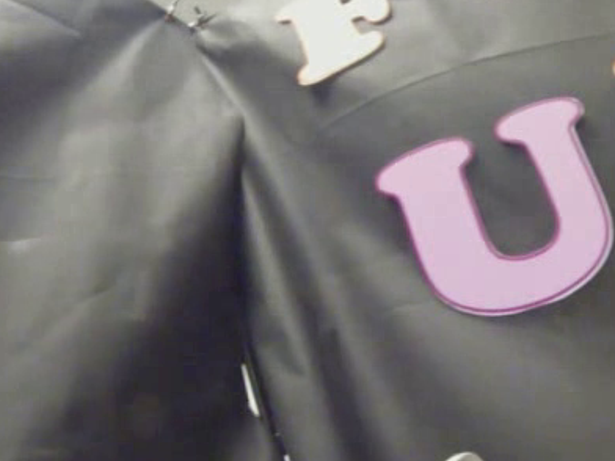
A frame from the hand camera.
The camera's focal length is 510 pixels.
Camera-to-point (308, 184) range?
Looks like 718 millimeters.
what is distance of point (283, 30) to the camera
It's 918 millimeters away.
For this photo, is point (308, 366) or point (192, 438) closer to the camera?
The nearer one is point (192, 438).
